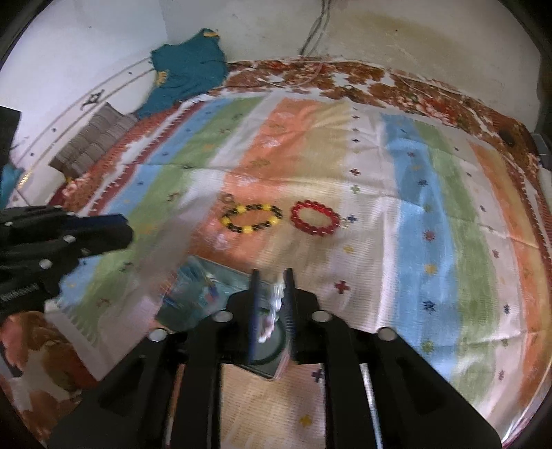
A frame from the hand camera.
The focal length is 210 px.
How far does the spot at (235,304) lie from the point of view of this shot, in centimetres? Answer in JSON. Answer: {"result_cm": 8.8}
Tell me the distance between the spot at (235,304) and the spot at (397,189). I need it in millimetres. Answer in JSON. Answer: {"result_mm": 358}
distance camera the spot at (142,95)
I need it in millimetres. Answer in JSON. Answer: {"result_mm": 772}
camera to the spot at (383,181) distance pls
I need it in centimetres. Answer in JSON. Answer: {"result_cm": 35.1}
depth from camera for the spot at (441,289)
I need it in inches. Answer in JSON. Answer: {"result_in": 9.0}
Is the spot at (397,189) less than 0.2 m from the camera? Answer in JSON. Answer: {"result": false}
